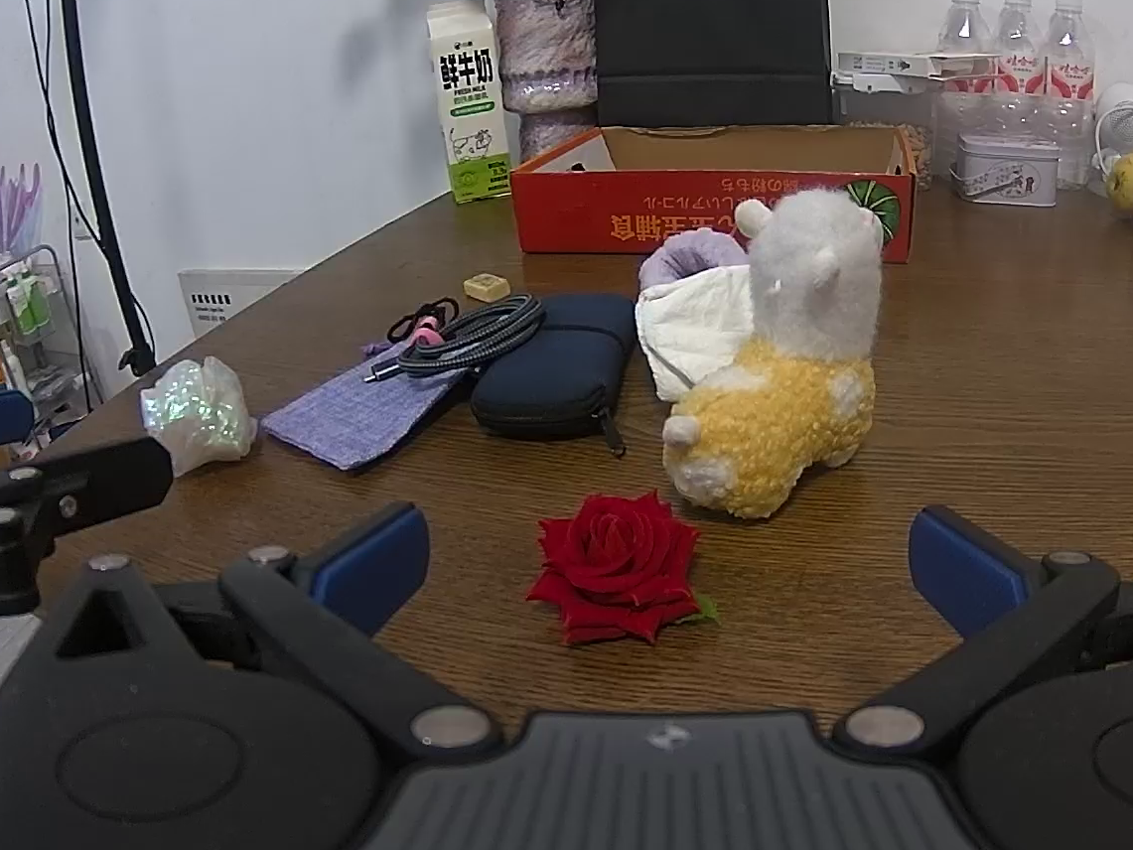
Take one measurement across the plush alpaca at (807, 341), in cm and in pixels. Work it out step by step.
Real size ≈ 12.8 cm
Edge pixels: (721, 512), (871, 215)
Size in pixels = √((871 - 721)² + (512 - 215)²) = 333 px
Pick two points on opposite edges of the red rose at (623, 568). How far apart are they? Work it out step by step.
Real size ≈ 5.2 cm
Edge pixels: (540, 573), (691, 565)
Size in pixels = √((691 - 540)² + (573 - 565)²) = 151 px
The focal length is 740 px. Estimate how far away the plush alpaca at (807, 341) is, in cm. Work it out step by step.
Depth = focal length × real size / size in pixels = 740 × 12.8 / 333 = 28.4 cm
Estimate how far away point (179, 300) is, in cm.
126.6
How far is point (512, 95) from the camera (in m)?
0.790
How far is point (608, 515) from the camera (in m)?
0.242
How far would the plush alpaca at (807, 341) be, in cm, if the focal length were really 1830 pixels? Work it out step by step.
Depth = focal length × real size / size in pixels = 1830 × 12.8 / 333 = 70.3 cm
